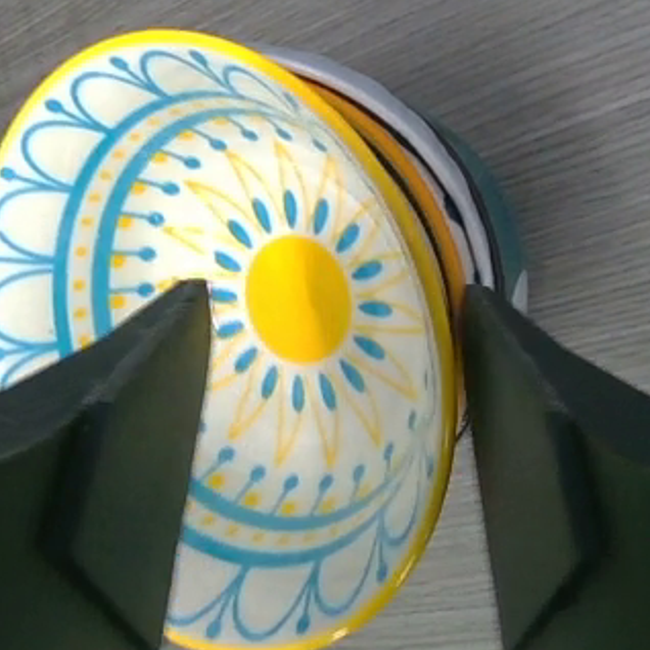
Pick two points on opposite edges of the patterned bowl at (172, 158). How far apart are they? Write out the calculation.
Physical size ≈ 12.1 cm
Edges: (41, 83), (404, 577)
Size in pixels = √((404 - 41)² + (577 - 83)²) = 613 px
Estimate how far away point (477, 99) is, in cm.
25.6
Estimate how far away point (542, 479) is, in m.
0.092
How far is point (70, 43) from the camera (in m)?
0.335
